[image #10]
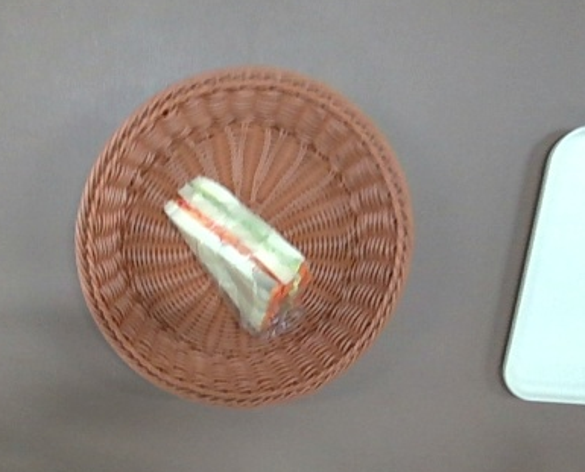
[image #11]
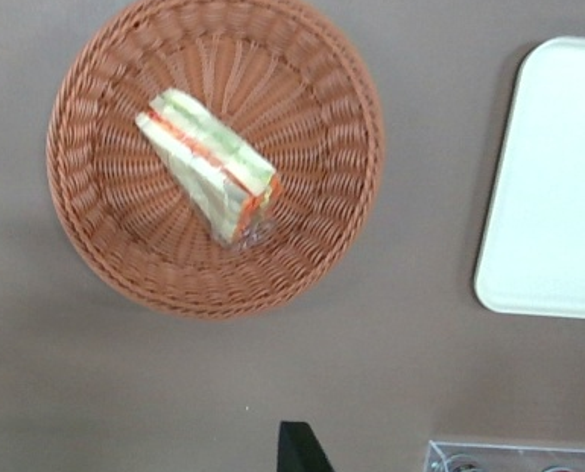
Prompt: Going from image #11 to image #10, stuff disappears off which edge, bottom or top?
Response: bottom

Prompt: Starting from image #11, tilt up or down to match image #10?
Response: up

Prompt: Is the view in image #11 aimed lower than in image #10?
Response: yes

